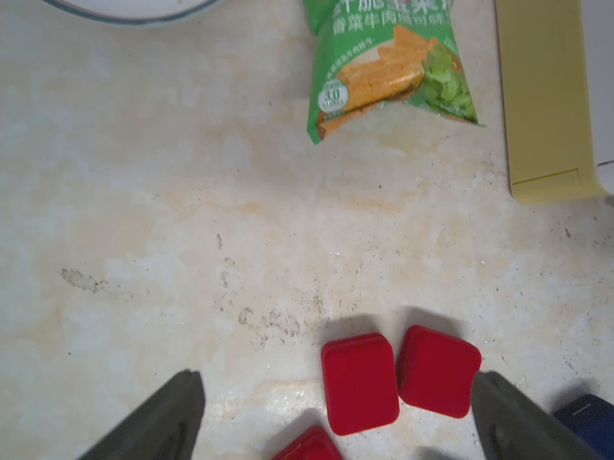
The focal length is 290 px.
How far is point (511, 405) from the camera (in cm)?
7.4
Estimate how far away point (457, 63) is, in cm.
19.4
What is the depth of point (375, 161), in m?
0.24
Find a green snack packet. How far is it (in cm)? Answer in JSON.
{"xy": [377, 12], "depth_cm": 19.3}
